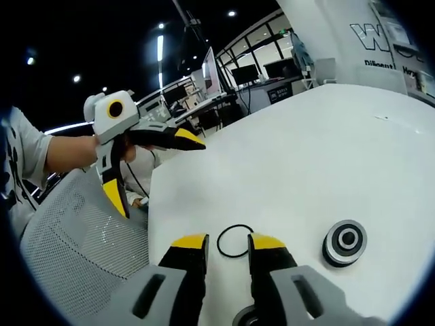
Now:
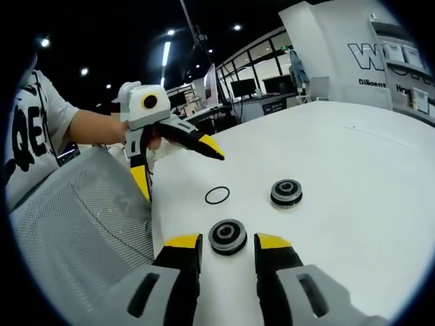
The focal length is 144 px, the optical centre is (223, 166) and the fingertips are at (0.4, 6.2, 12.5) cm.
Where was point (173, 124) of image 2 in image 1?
[144, 127]
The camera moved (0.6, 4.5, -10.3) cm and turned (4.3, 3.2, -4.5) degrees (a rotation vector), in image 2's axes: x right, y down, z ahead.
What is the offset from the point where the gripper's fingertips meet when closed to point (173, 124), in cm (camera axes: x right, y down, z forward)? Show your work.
Match in image 1: (144, 127)
Lens distortion: noticeable, but triangulation still works here
Without the rotation = (144, 127) rotated by (-4.3, -3.2, 4.5) degrees = (138, 131)
Parallax in x = 138 - 173 = -35 px
Pixels from centre = 138 - 223 = -85 px
Depth = (focal length * move right - pixels from centre * move ahead) / parallax = (144 * 0.6 - (-85) * (-10.3)) / (-35) = (86.4 - 875.5) / (-35) = -789.1 / (-35) = 22.5 cm
Right of the camera: about -8.5 cm
Down from the camera: about -7.1 cm
Offset = (right, down, depth) - fingertips = (-8.5, -7.1, 22.5) - (0.4, 6.2, 12.5) = (-8.9, -13.3, 10.0) cm
Between the fingers? no
